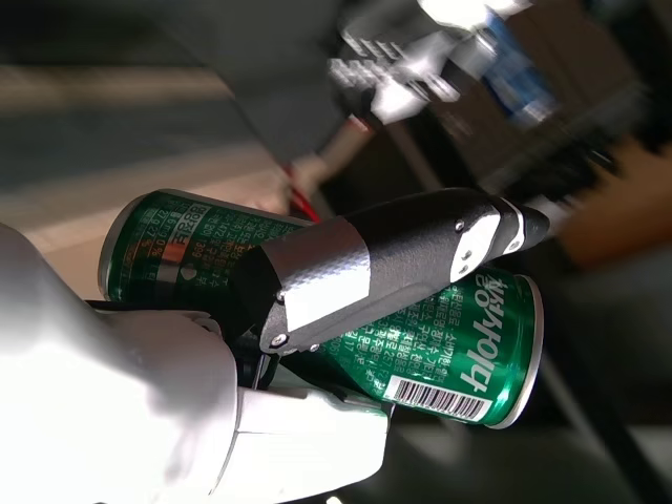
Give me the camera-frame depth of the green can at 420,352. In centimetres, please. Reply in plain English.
The distance from the camera to the green can at 420,352 is 11.8 centimetres.

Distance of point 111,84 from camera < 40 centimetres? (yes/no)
yes

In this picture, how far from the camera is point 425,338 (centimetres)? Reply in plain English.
The distance from the camera to point 425,338 is 11.8 centimetres.

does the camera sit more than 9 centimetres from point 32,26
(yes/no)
yes

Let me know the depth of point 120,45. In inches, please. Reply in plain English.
Seen from the camera, point 120,45 lies at a depth of 9.1 inches.

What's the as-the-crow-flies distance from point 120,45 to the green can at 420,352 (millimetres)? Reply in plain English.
Straight-line distance, point 120,45 to the green can at 420,352: 235 millimetres.

